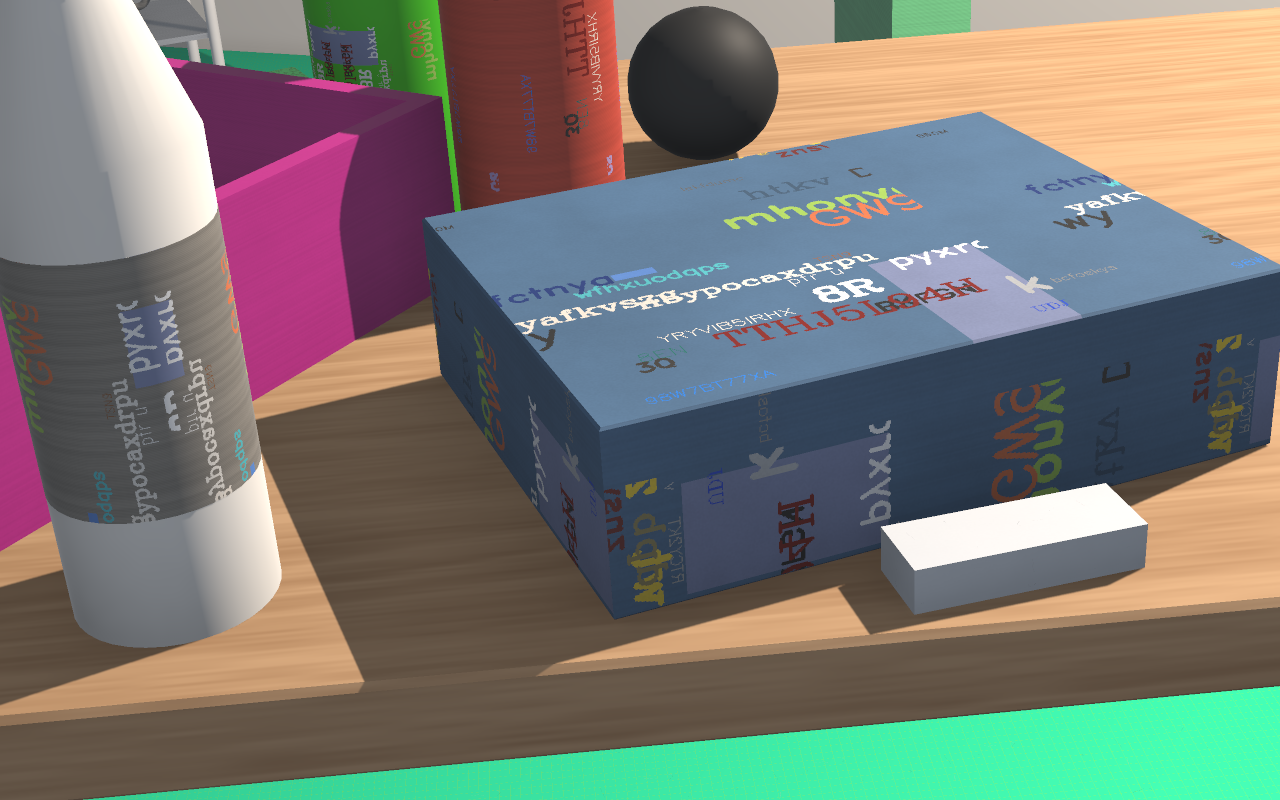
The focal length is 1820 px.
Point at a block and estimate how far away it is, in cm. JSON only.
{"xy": [1012, 548], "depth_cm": 49.9}
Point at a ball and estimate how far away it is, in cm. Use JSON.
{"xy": [702, 83], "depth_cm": 79.7}
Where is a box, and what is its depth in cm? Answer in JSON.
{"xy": [840, 348], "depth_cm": 51.2}
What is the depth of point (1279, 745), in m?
1.76
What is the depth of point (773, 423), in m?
0.50
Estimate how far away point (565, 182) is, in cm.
69.0
